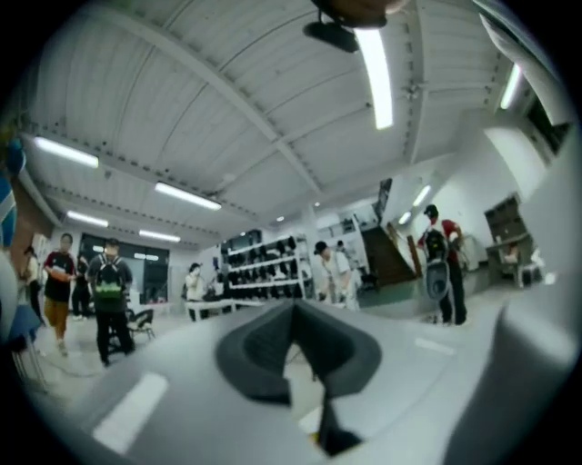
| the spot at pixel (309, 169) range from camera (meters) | 2.38 |
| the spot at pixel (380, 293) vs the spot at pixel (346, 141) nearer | spot at pixel (346, 141) |
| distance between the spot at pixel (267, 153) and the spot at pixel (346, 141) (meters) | 1.26 |
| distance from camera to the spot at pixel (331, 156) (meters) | 2.14 |
